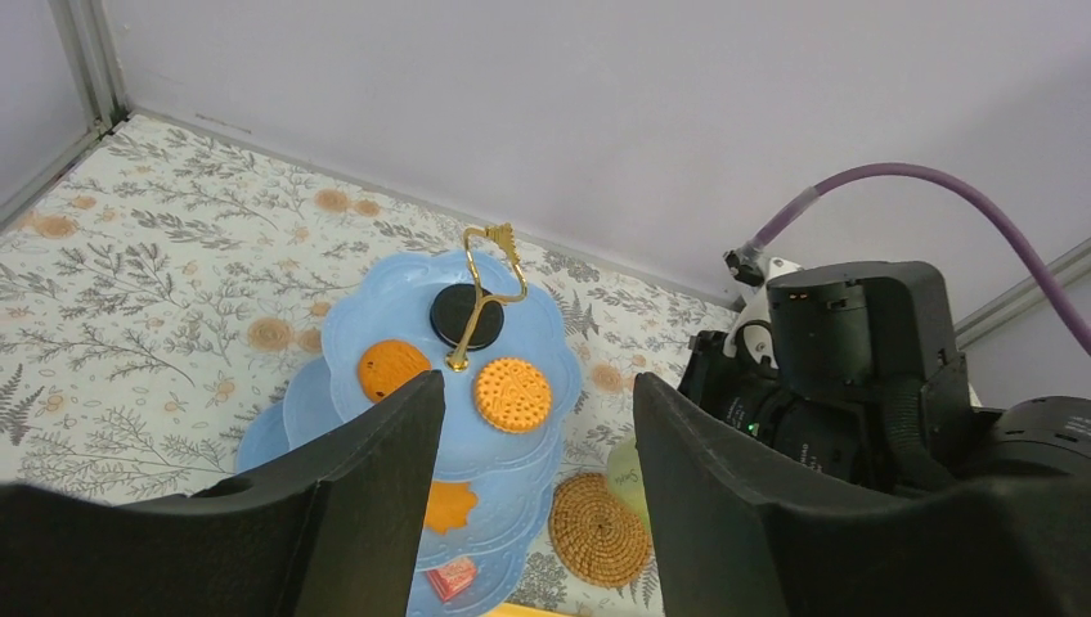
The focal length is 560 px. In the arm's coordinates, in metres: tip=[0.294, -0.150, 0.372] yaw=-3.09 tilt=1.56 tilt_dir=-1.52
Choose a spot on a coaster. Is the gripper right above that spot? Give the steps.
Coaster: at (600, 539)
Spot straight below the gripper: below the picture
Offset right in the picture: about 0.189 m
Offset up in the picture: about 0.085 m
Picture right, in the arm's axes = (cos(yaw), sin(yaw)) = (cos(-3.09), sin(-3.09)) = (-0.999, -0.052)
Picture up, in the arm's axes = (-sin(yaw), cos(yaw)) = (0.052, -0.999)
Move = offset right * picture right + offset up * picture up = 0.189 * (-0.999, -0.052) + 0.085 * (0.052, -0.999) = (-0.184, -0.095) m
New position = tip + move = (0.294, -0.150) + (-0.184, -0.095) = (0.110, -0.245) m
Length of the move = sqrt((-0.184)^2 + (-0.095)^2) = 0.207 m
Lined up (within 0.02 m)? 0.207 >= 0.02, so no
